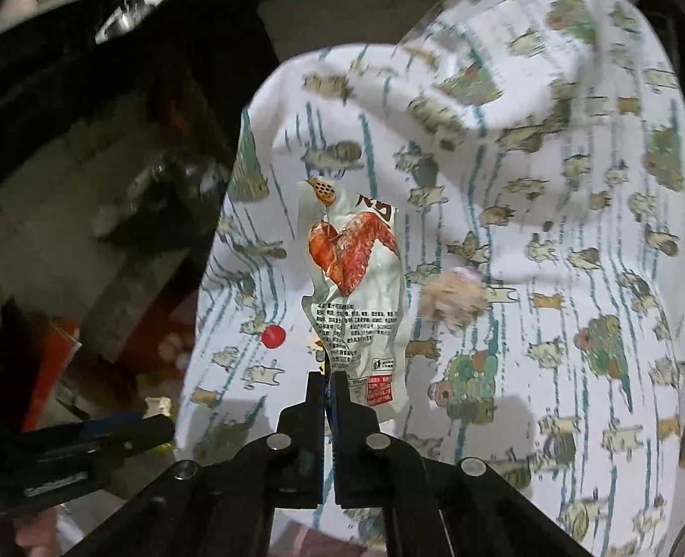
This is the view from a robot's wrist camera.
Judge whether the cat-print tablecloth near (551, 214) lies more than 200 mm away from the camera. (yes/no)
yes
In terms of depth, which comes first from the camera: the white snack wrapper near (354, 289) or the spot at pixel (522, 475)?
white snack wrapper near (354, 289)
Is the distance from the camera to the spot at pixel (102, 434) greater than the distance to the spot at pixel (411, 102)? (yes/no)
no
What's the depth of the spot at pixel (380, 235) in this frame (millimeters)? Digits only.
144
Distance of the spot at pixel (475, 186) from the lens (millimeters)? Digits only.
262
